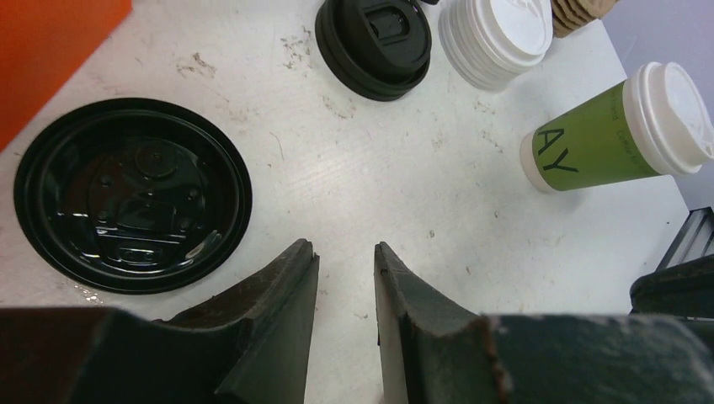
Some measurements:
What direction, left or right, puts the gripper in line with the black lid at x=135, y=198?
A: left
B: right
A: left
Looking at the image, is the white lid at x=524, y=20 situated on the gripper's left or right?
A: left
B: right
B: right
tcp to the white lid at x=524, y=20 along the approach axis, how far
A: 0.397 m
B: 0.229 m
C: 1.192 m
D: 0.688 m
B: 0.229 m
